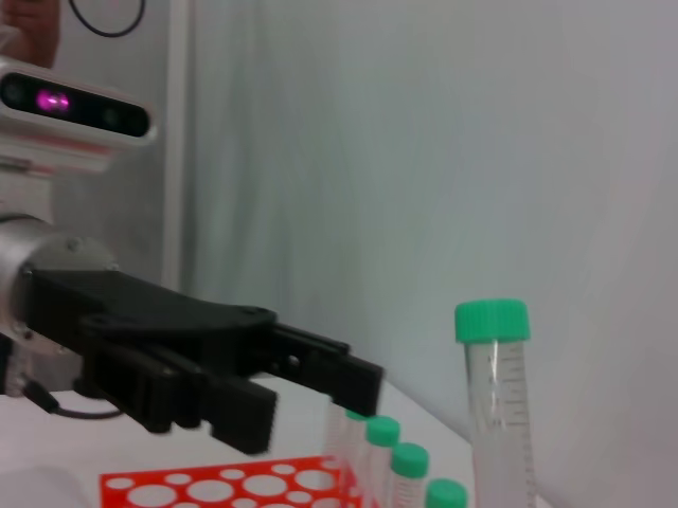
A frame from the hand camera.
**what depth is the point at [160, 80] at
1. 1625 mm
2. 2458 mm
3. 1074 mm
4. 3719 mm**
1

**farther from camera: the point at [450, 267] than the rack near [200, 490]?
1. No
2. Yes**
2

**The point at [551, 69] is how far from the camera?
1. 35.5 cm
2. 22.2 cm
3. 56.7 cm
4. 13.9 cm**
3

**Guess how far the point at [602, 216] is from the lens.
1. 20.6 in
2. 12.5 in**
1

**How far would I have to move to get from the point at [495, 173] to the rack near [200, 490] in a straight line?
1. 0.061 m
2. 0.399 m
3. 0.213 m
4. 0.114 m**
2

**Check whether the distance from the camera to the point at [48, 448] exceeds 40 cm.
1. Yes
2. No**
1

